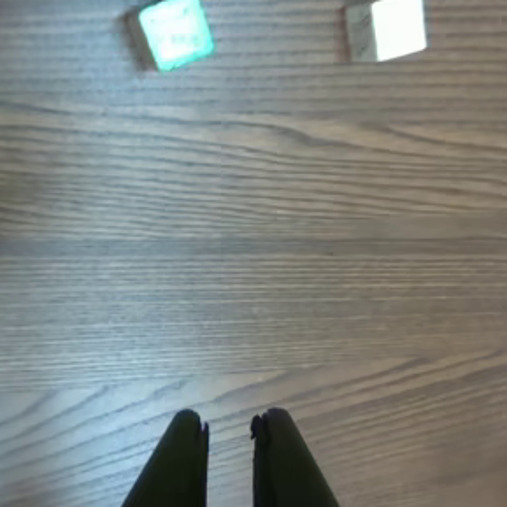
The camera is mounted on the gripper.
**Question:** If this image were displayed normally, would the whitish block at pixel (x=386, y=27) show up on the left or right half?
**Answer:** right

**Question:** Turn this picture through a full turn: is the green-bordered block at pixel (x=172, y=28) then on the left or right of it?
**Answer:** left

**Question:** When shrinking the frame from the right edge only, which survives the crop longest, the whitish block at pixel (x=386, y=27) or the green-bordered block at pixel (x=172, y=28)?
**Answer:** the green-bordered block

